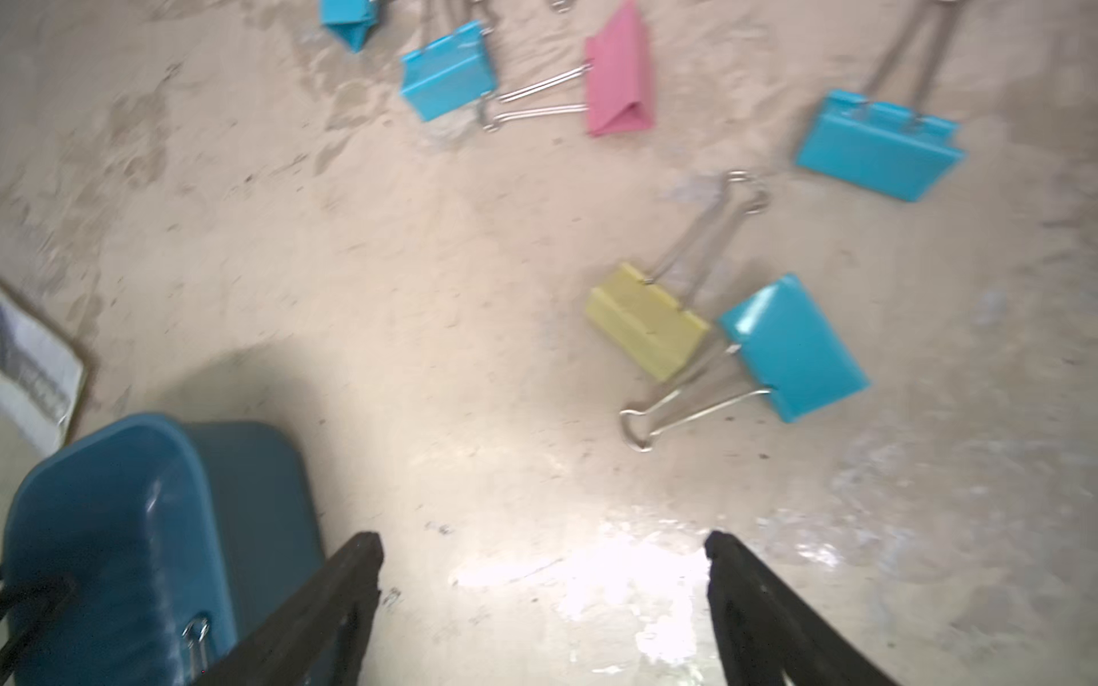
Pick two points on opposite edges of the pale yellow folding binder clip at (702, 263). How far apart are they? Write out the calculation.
Physical size ≈ 10.0 cm
Edge pixels: (620, 346), (769, 197)
Apparent size = √((769 - 620)² + (346 - 197)²) = 211 px
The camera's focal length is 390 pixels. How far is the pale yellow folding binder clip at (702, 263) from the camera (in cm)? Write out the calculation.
Distance from the camera = focal length × physical size / apparent size = 390 × 10.0 / 211 = 18.5 cm
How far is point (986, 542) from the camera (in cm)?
15.5
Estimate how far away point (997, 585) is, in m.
0.153
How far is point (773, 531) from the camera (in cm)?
17.5
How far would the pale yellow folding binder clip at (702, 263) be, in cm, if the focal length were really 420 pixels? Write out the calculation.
Distance from the camera = focal length × physical size / apparent size = 420 × 10.0 / 211 = 19.9 cm
